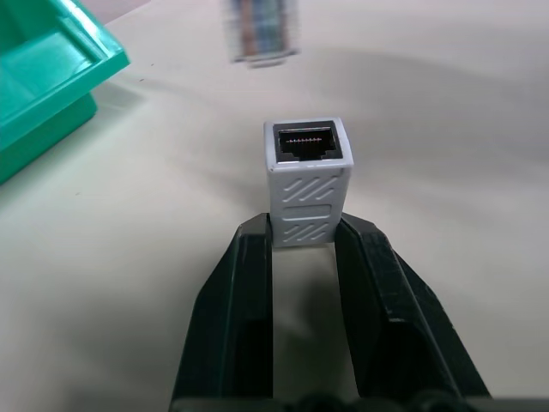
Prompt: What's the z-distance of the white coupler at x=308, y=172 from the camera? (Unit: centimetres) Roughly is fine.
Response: ~8 centimeters

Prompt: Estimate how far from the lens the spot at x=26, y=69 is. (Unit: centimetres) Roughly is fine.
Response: ~14 centimeters

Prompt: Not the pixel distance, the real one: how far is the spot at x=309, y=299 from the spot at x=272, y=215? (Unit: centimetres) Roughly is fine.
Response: ~3 centimeters

